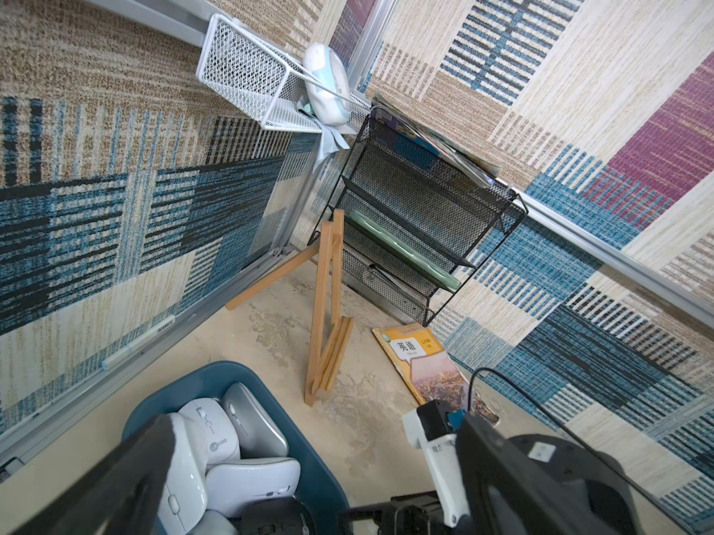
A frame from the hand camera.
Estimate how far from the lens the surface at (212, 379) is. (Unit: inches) 13.9 inches
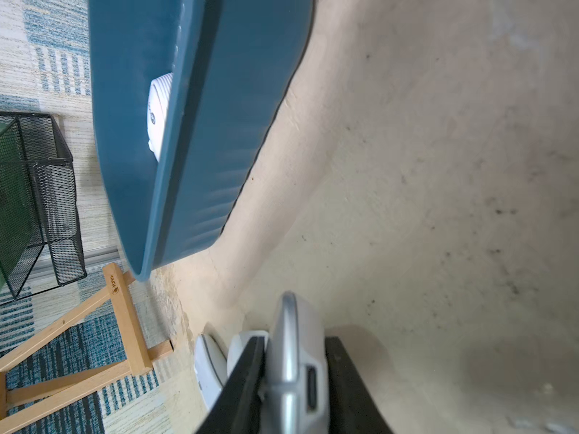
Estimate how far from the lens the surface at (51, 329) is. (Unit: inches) 15.8 inches
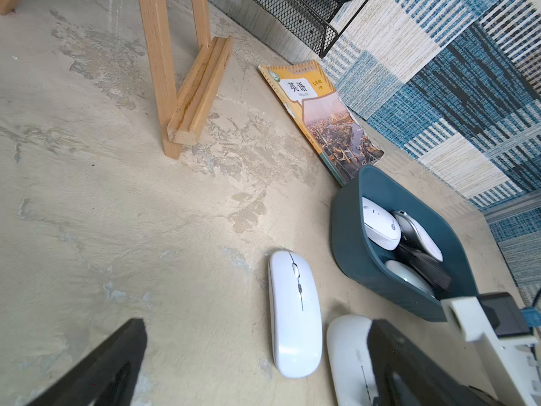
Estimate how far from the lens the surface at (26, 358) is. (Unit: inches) 5.4 inches
